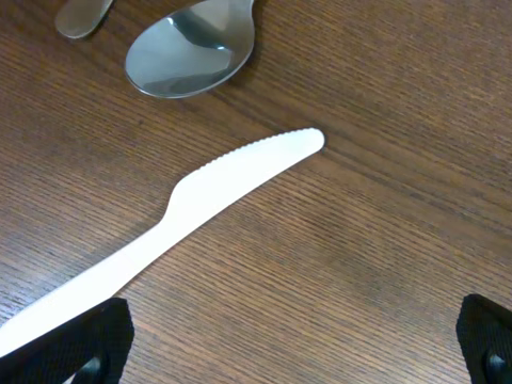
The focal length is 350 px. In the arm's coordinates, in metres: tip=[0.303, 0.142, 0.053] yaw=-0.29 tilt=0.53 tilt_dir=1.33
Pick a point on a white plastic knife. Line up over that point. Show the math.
White plastic knife: pixel (226, 179)
Spot straight below the gripper: (299, 276)
Error right in the image ≈ -0.034 m
Error up in the image ≈ 0.044 m
Image right, in the arm's axes = (cos(yaw), sin(yaw)) = (cos(-0.29), sin(-0.29)) = (0.958, -0.286)
Image up, in the arm's axes = (-sin(yaw), cos(yaw)) = (0.286, 0.958)
Move = error right · image right + error up · image up = -0.034 · (0.958, -0.286) + 0.044 · (0.286, 0.958) = (-0.020, 0.052) m
Goal = tip + move = (0.303, 0.142) + (-0.020, 0.052) = (0.283, 0.194) m
Length of the move = √((-0.020)² + 0.052²) = 0.056 m
Lined up to begin with (within 0.02 m)? 0.056 ≥ 0.02, so no
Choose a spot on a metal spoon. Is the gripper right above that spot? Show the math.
Metal spoon: pixel (191, 51)
Spot straight below the gripper: (299, 276)
Error right in the image ≈ -0.048 m
Error up in the image ≈ 0.098 m
Image right, in the arm's axes = (cos(yaw), sin(yaw)) = (cos(-0.29), sin(-0.29)) = (0.958, -0.286)
Image up, in the arm's axes = (-sin(yaw), cos(yaw)) = (0.286, 0.958)
Move = error right · image right + error up · image up = -0.048 · (0.958, -0.286) + 0.098 · (0.286, 0.958) = (-0.018, 0.108) m
Goal = tip + move = (0.303, 0.142) + (-0.018, 0.108) = (0.285, 0.250) m
Length of the move = √((-0.018)² + 0.108²) = 0.109 m
Lined up (within 0.02 m)? 0.109 ≥ 0.02, so no
